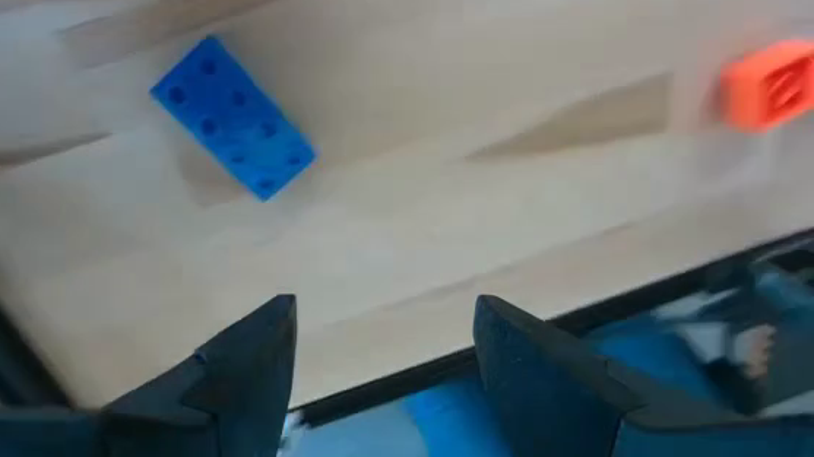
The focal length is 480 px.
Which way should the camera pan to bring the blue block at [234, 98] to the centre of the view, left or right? Left.
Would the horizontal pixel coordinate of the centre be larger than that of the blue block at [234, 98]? Yes.
